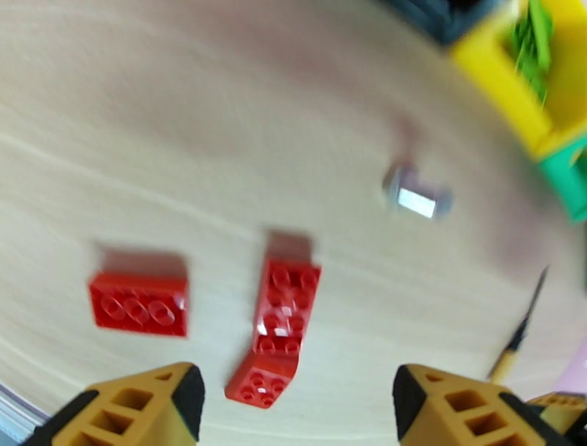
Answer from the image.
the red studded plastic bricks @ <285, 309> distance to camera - 0.18m.
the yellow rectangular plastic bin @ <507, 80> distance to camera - 0.14m.
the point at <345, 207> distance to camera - 0.19m.
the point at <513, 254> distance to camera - 0.24m.
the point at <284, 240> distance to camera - 0.19m.
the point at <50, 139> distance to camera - 0.14m.
